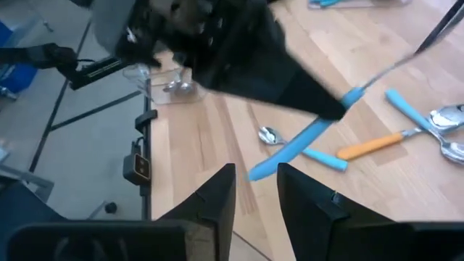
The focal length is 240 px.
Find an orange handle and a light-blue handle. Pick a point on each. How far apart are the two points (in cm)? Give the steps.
Orange handle: pixel (350, 152), depth ~ 36.0 cm
Light-blue handle: pixel (395, 98), depth ~ 38.3 cm
Offset across the image ~ 12.2 cm
Depth offset = 38.3 - 36.0 = 2.3 cm
Straight-line distance = sqrt(offset across the image**2 + depth offset**2) = sqrt(12.2**2 + 2.3**2) = 12.4 cm
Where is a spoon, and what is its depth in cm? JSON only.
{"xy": [270, 135], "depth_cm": 41.5}
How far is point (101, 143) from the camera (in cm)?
188.9
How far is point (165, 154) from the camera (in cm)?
48.6
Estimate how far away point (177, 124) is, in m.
0.524
